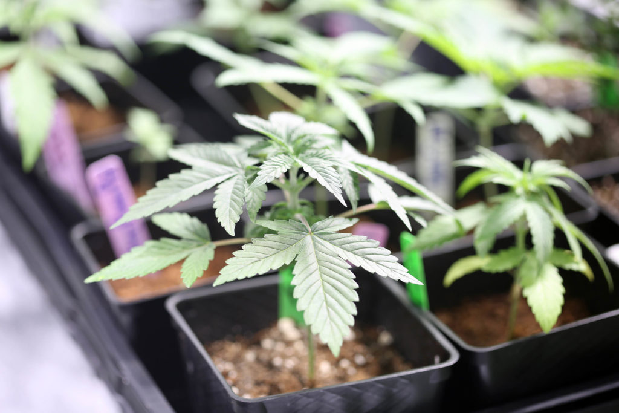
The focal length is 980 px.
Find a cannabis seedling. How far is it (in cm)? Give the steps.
Position in the image: (281, 224)
Edge pixels: (128, 211), (447, 211)
Apparent size = 447 − 128 = 319 px
True size ≈ 12.1 cm
Depth = focal length × true size / apparent size = 980 × 12.1 / 319 = 37.2 cm
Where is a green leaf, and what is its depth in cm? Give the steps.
Position in the image: (152, 259)
Edge pixels: (85, 280), (211, 243)
Apparent size = √((211 − 85)² + (280 − 243)²) = 131 px
True size ≈ 5.1 cm
Depth = focal length × true size / apparent size = 980 × 5.1 / 131 = 38.2 cm
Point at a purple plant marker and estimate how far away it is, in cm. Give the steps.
Position in the image: (66, 158)
Edge pixels: (56, 101), (84, 210)
Apparent size = √((84 − 56)² + (210 − 101)²) = 113 px
True size ≈ 6.3 cm
Depth = focal length × true size / apparent size = 980 × 6.3 / 113 = 54.6 cm
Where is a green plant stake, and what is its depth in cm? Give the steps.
Position in the image: (414, 271)
Edge pixels: (405, 231), (422, 309)
Apparent size = √((422 − 405)² + (309 − 231)²) = 80 px
True size ≈ 3.5 cm
Depth = focal length × true size / apparent size = 980 × 3.5 / 80 = 42.9 cm
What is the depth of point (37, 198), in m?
0.57
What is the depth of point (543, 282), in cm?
40.2
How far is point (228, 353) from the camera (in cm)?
44.5
